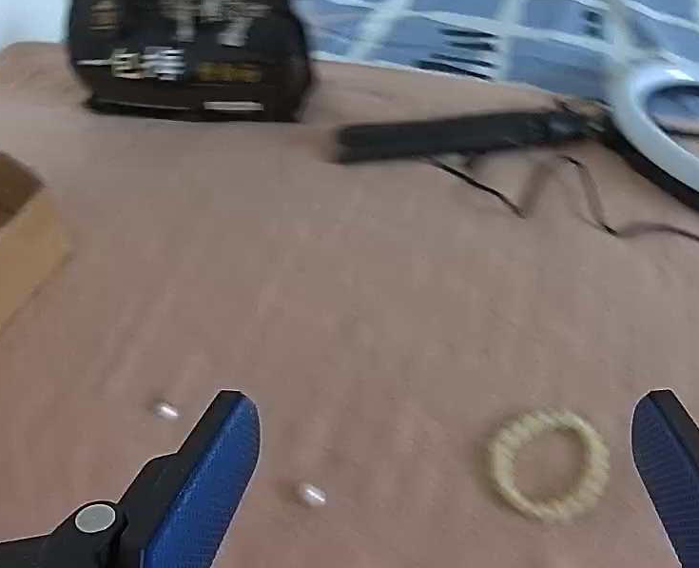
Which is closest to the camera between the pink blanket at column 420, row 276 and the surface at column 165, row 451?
the surface at column 165, row 451
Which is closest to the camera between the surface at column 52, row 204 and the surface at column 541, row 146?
the surface at column 52, row 204
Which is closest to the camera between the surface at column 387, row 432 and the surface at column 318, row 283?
the surface at column 387, row 432
